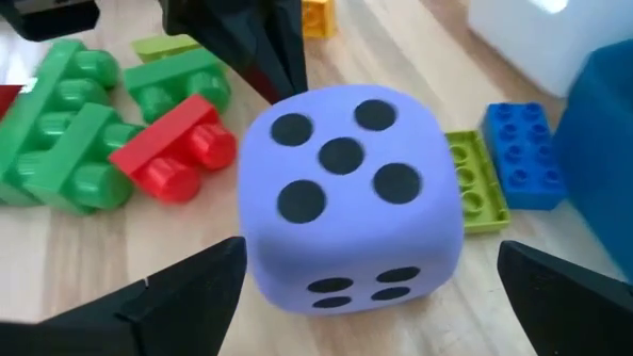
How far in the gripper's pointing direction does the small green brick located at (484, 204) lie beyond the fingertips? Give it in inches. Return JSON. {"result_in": 3.0}
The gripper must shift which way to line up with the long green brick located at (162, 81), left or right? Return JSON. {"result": "left"}
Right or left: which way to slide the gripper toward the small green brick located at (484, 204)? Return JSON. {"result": "right"}
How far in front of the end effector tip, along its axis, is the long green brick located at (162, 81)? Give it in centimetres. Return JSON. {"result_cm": 14.5}
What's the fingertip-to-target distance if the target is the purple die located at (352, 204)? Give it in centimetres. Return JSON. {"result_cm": 1.8}
